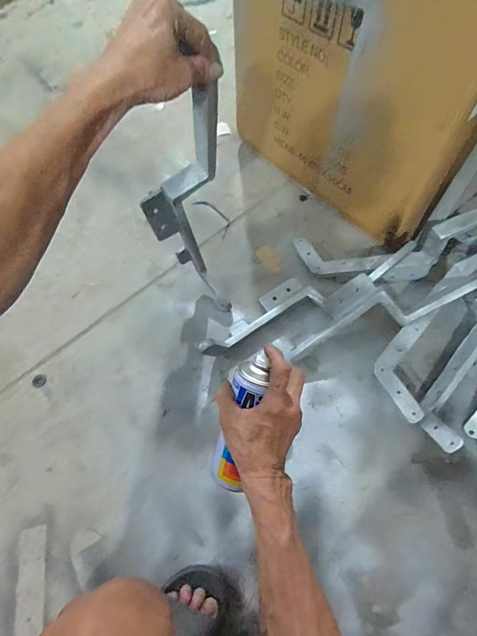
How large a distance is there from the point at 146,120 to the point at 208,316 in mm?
672

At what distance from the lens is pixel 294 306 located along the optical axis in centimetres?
81.1

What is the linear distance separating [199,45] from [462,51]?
0.421m

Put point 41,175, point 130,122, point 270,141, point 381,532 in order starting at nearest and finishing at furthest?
point 41,175 → point 381,532 → point 270,141 → point 130,122

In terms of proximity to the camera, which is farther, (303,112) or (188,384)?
(303,112)

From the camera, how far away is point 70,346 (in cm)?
78.4

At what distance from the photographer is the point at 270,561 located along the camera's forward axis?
35.8cm

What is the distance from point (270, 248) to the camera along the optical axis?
903 millimetres

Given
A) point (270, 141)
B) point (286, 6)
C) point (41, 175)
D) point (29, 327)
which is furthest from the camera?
point (270, 141)

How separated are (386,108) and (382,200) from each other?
187mm

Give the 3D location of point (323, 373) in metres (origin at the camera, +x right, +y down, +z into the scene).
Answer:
(0.174, 0.112, 0.743)

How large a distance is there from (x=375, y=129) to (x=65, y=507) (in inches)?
35.76

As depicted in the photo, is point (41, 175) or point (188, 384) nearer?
point (41, 175)

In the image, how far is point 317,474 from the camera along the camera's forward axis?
0.656 metres

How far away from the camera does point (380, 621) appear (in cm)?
55.8

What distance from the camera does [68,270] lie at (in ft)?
2.940

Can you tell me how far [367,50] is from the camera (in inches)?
24.57

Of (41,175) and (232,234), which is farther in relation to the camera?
(232,234)

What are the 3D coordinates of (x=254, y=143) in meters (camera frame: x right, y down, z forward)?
(0.046, -0.494, 1.031)

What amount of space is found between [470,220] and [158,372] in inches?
27.76

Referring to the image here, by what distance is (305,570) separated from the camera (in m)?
0.352

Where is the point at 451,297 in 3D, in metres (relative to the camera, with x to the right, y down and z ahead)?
(0.401, -0.039, 0.684)

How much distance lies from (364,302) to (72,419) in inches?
24.41
